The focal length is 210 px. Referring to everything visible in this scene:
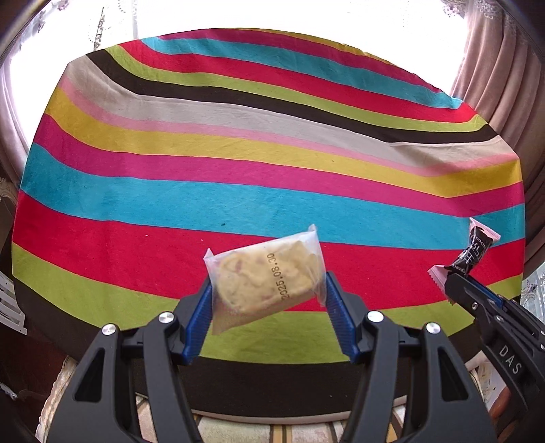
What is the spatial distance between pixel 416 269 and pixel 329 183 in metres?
0.150

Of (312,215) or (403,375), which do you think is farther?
(312,215)

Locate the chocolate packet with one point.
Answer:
[475, 252]

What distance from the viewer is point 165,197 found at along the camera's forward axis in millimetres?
211

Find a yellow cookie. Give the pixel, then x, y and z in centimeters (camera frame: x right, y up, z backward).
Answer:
[268,279], at (-0.1, -2.8, -10.6)

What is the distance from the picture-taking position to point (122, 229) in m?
0.181

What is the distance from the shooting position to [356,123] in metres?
0.358

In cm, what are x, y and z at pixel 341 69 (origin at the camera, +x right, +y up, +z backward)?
(16.4, 36.6, -37.9)

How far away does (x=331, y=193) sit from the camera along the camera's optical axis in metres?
0.244

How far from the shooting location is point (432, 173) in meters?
0.307

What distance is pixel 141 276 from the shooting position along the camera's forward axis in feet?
0.518

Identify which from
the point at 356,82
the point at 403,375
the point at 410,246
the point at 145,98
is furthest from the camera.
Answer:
the point at 356,82

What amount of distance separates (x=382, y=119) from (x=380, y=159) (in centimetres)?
14.0

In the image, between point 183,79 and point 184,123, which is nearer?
point 184,123

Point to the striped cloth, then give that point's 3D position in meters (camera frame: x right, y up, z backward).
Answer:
[238, 163], at (-0.042, 0.076, -0.253)

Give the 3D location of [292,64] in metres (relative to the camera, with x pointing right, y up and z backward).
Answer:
(0.046, 0.358, -0.370)

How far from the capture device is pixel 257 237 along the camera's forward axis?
19.7 centimetres

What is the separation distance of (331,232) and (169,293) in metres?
0.165

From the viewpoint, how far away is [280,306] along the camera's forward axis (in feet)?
0.341

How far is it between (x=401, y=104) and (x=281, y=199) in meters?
0.428
